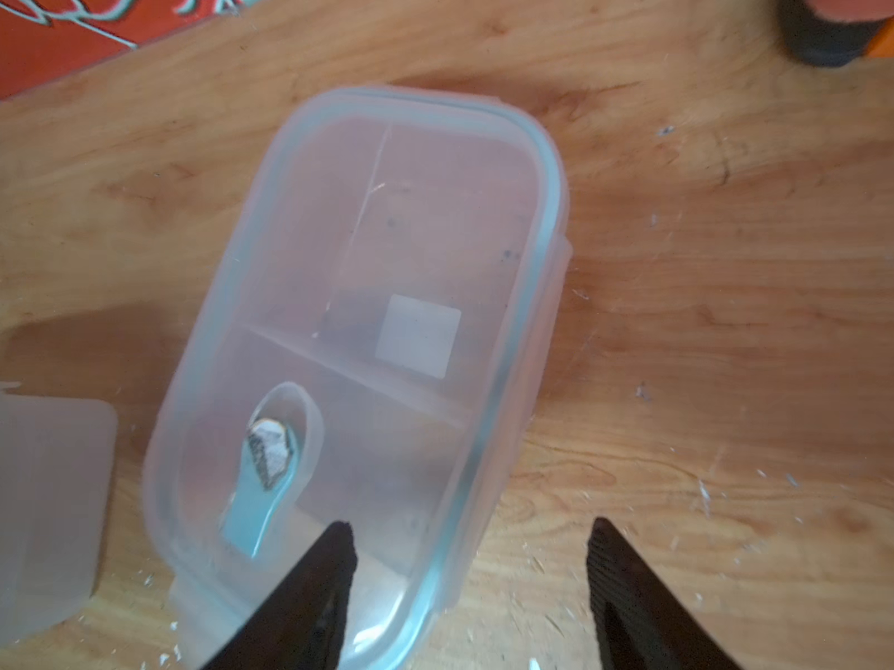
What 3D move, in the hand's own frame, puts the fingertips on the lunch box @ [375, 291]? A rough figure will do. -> left 6 cm, up 1 cm, forward 14 cm
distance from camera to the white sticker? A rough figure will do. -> about 21 cm
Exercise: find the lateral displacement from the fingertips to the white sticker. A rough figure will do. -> left 3 cm
